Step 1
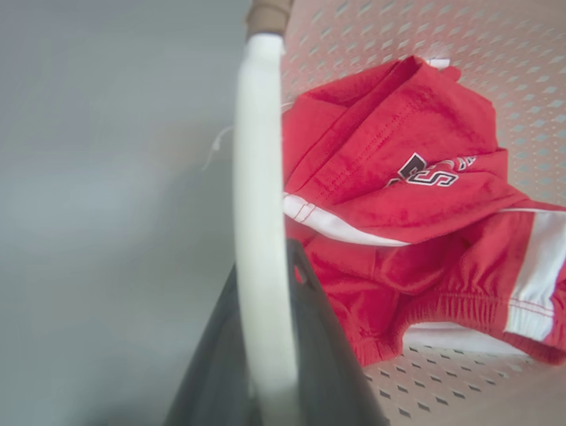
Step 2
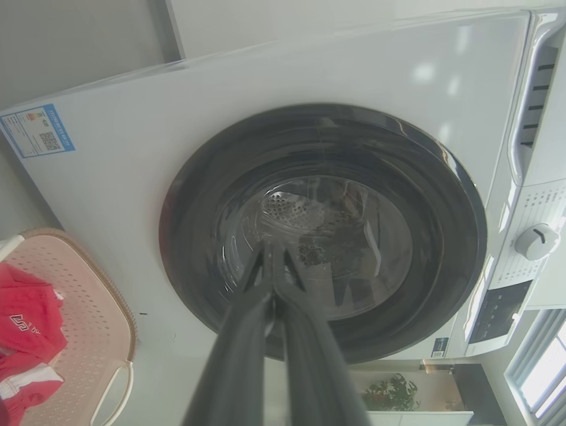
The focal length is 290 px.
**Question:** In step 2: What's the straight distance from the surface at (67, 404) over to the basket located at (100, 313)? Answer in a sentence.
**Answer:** A straight line from the surface at (67, 404) to the basket located at (100, 313) would be 5.6 in long.

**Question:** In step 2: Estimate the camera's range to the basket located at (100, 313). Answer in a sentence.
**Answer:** Seen from the camera, the basket located at (100, 313) lies at a depth of 19.4 in.

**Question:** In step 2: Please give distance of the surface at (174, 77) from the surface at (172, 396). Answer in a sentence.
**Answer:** The straight-line distance between the surface at (174, 77) and the surface at (172, 396) is 35.4 in.

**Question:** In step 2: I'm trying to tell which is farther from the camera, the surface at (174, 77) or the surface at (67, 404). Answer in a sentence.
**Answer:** Measured from the camera, the farther of the surface at (174, 77) and the surface at (67, 404) is the surface at (67, 404).

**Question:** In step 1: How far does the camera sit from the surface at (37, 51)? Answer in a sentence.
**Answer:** The estimated depth of the surface at (37, 51) from the camera is 8.5 in.

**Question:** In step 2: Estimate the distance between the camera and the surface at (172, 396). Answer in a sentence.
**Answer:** From the lens, the surface at (172, 396) is about 33.2 in away.

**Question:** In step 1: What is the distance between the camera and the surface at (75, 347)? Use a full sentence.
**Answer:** The camera's distance to the surface at (75, 347) comes out to 8.3 in.

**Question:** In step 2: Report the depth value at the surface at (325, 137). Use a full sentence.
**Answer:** The camera's distance to the surface at (325, 137) comes out to 13.8 in.

